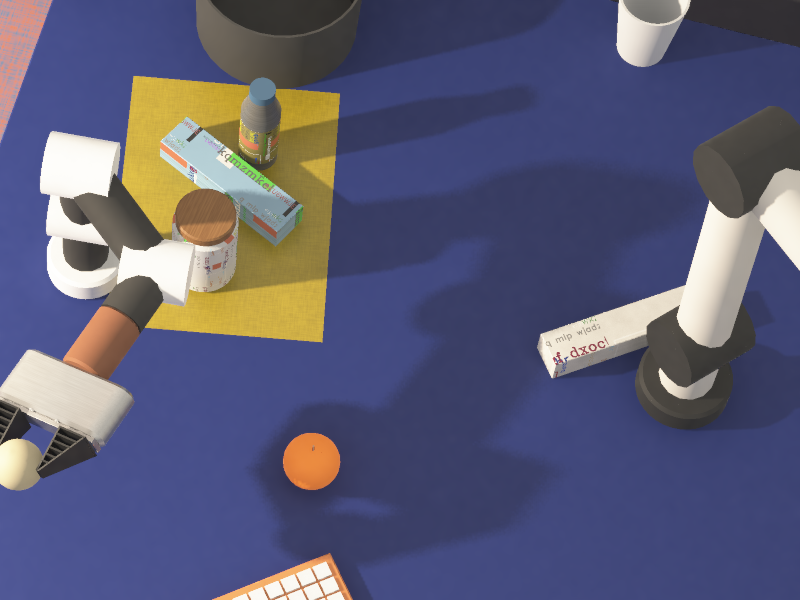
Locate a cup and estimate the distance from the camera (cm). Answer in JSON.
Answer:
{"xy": [647, 28], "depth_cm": 349.6}

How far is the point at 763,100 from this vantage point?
11.744 ft

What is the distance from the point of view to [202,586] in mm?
3222

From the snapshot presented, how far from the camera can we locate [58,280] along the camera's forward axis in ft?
11.01

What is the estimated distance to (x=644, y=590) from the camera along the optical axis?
3262mm

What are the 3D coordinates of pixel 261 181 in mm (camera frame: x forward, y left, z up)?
(3428, 160, 137)

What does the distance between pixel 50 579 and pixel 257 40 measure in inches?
26.73

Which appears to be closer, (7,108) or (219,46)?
(219,46)

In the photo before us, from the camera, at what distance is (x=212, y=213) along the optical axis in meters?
3.31

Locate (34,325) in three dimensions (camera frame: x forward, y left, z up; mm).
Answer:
(3356, 413, -29)

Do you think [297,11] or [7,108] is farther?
[7,108]

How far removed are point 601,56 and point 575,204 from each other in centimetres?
21.2

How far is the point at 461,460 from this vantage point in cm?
331.9

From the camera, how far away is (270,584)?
10.536ft

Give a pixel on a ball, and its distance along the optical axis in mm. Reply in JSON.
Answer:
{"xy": [19, 464], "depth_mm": 3055}

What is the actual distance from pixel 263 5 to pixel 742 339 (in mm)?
748

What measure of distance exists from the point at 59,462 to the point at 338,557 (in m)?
0.36

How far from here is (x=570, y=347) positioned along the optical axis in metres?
3.36

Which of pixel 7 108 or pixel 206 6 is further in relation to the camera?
pixel 7 108
